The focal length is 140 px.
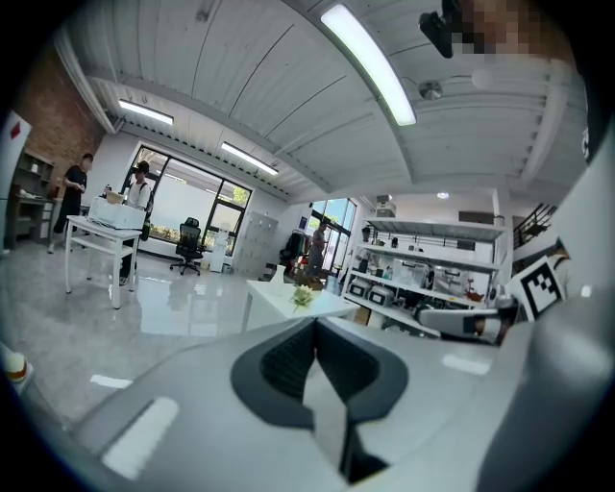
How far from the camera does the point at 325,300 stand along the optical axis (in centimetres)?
111.9

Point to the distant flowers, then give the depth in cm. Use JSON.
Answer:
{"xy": [303, 296], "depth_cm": 87.5}

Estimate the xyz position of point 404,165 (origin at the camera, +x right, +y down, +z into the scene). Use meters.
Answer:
(1.352, -1.156, 1.726)

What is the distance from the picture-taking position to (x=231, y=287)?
273.0 centimetres

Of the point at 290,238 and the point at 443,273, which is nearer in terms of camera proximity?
the point at 443,273

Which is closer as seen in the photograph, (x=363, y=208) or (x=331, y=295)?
(x=331, y=295)

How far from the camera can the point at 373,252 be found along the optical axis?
7.806 feet

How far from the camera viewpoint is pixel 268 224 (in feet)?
13.404

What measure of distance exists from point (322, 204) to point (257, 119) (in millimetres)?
4521

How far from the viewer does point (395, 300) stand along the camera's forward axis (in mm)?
2196

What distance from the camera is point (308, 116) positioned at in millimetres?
1588

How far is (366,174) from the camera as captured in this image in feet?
8.439

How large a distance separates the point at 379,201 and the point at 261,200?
3.433 meters

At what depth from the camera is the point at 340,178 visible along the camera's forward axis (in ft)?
9.790

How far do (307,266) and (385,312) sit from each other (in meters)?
2.720

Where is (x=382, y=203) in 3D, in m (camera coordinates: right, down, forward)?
(1.163, -0.681, 2.137)

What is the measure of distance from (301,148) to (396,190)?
188.3 cm

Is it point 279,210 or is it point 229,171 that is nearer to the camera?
point 229,171
